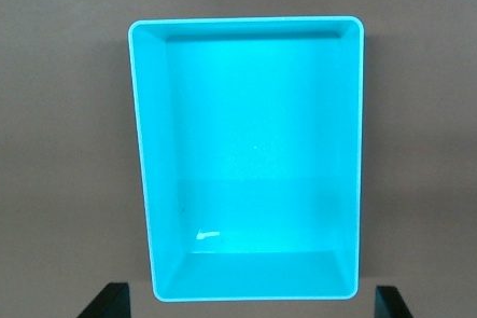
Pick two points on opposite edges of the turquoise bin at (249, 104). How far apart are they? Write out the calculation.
Real size ≈ 23.7 cm
Opposite edges: (141, 160), (360, 157)
Size in the image = √((360 − 141)² + (160 − 157)²) = 219 px
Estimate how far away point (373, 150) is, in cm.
54.1
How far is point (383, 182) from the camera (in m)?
0.55
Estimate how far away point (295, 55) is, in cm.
51.5
